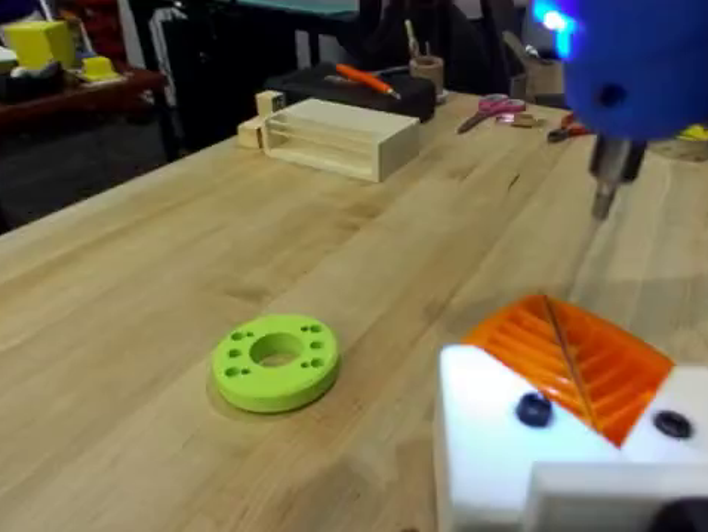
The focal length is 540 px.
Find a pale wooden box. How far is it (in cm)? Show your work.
Pixel: (354, 141)
Edge pixels: (264, 125), (416, 154)
Size in pixels = sqrt((416 - 264)**2 + (154 - 125)**2) = 155 px
Real size ~ 21.2 cm
Depth = focal length * real size / size in pixels = 540 * 21.2 / 155 = 73.9 cm
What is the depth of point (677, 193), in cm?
66.7
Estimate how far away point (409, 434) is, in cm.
35.2
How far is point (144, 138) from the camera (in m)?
3.239
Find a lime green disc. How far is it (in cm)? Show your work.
Pixel: (276, 359)
Edge pixels: (212, 364), (338, 364)
Size in pixels = 338 - 212 = 126 px
Real size ~ 8.7 cm
Depth = focal length * real size / size in pixels = 540 * 8.7 / 126 = 37.3 cm
